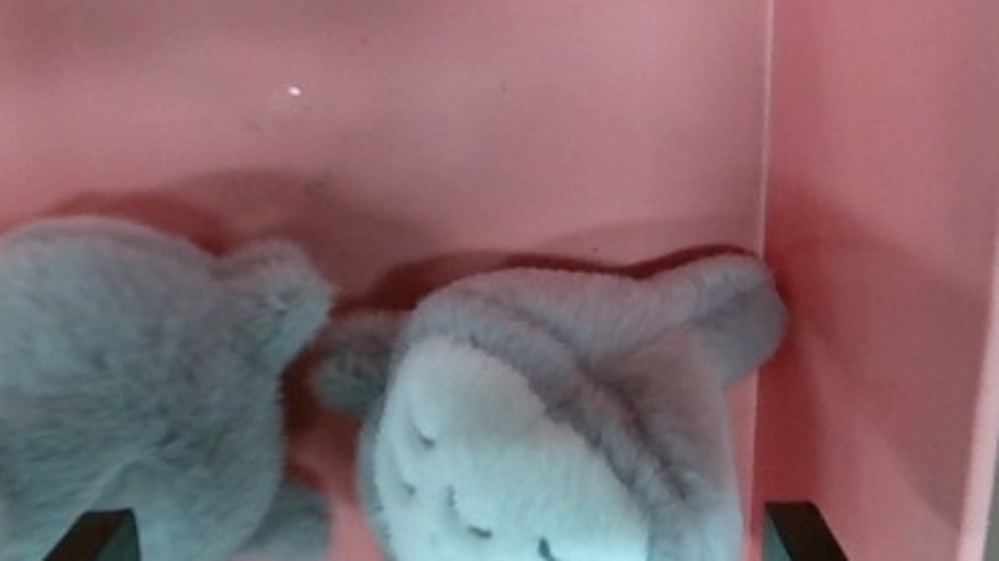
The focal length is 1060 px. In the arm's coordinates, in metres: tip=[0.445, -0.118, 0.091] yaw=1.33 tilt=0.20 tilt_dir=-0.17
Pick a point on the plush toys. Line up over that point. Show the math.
Plush toys: pixel (543, 491)
Spot straight below the gripper: (459, 380)
Gap right in the image ≈ 0.016 m
Gap up in the image ≈ -0.015 m
Image right, in the arm's axes = (cos(yaw), sin(yaw)) = (cos(1.33), sin(1.33)) = (0.238, 0.971)
Image up, in the arm's axes = (-sin(yaw), cos(yaw)) = (-0.971, 0.238)
Move = gap right × image right + gap up × image up = 0.016 × (0.238, 0.971) + (-0.015) × (-0.971, 0.238) = (0.018, 0.012) m
Target = tip + move = (0.445, -0.118) + (0.018, 0.012) = (0.463, -0.106) m
Length of the move = √(0.018² + 0.012²) = 0.022 m
Lined up before moving (within 0.02 m)? 0.022 ≥ 0.02, so no
